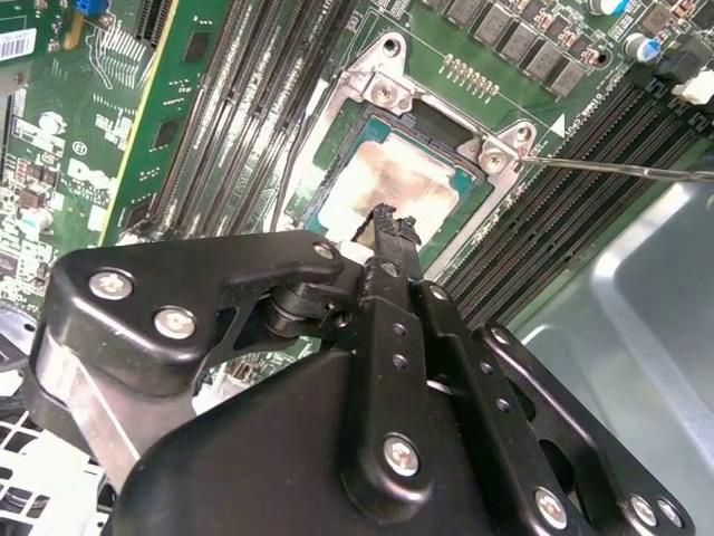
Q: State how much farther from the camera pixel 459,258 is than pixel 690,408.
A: It's 5.6 cm deeper.
